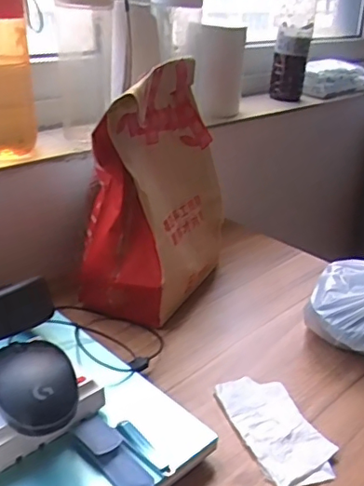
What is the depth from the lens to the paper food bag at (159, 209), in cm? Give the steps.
Edge pixels: (178, 58), (156, 328)
Real span across the view ≈ 32.0 cm
Span in the image = √((178 − 156)² + (328 − 58)²) = 271 px
Focal length ≈ 560 px
Depth = focal length × real span ÷ span in the image = 560 × 32.0 ÷ 271 = 66.1 cm
